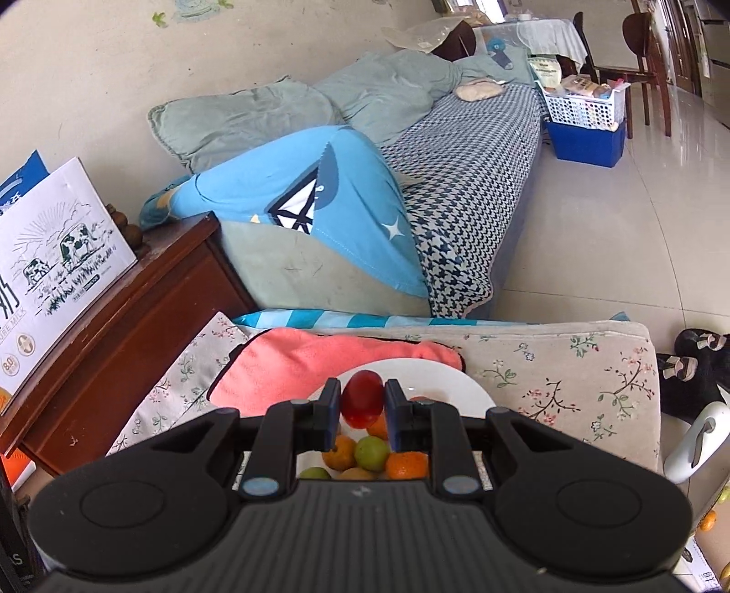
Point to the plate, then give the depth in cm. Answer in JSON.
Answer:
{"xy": [461, 387], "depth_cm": 28.6}

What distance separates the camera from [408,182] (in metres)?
0.567

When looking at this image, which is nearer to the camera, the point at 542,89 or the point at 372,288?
the point at 372,288

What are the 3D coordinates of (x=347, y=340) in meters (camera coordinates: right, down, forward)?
(-0.013, 0.037, 0.380)

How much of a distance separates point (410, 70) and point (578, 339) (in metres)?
1.495

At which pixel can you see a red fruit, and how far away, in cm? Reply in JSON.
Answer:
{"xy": [362, 398], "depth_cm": 12.9}

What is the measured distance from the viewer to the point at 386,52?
4.720ft

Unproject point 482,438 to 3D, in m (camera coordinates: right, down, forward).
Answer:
(0.034, 0.036, 0.085)

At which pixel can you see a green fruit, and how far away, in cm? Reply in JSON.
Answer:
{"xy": [372, 452], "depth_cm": 24.8}

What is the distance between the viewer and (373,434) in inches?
10.70

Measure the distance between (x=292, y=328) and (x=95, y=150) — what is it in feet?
2.346

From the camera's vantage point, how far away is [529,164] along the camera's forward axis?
1020 millimetres

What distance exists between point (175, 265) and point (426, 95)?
1.248 meters

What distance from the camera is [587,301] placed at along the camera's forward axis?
714mm

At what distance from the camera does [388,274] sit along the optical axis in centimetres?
39.6

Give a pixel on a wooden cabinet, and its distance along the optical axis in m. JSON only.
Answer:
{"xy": [137, 319], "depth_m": 0.411}

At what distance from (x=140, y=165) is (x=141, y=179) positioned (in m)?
0.038

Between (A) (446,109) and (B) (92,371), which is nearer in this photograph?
(B) (92,371)

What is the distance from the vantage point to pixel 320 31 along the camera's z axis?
1.098 metres

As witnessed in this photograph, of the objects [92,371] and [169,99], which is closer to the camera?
[92,371]

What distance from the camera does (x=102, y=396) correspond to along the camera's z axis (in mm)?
365
